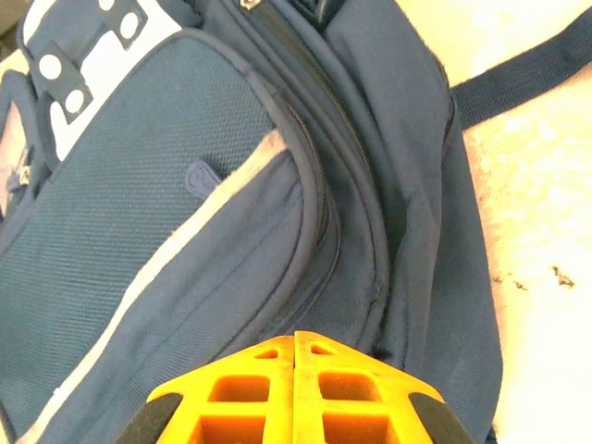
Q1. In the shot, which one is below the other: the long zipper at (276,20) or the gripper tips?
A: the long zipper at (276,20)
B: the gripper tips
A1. B

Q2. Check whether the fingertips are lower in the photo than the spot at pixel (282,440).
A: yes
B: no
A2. B

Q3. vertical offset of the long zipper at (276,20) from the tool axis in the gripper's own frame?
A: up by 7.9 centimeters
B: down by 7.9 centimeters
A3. A

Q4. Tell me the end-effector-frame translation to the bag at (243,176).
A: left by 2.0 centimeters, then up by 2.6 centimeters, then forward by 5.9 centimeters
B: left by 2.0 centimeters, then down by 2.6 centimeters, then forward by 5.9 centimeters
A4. A

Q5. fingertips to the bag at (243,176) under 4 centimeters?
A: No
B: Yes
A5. A

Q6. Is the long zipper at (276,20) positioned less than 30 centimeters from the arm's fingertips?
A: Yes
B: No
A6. A

